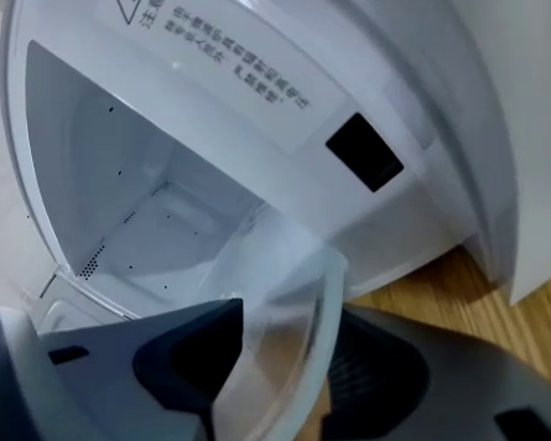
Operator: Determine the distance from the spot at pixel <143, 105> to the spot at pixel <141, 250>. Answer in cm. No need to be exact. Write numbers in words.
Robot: Thirty centimetres.
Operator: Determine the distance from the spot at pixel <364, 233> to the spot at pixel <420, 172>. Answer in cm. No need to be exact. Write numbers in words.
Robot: Three centimetres.
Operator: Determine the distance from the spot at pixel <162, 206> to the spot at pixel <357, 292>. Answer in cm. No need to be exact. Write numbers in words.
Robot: Thirty-six centimetres.
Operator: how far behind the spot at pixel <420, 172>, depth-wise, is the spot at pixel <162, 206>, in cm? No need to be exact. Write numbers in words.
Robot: Twenty-nine centimetres.
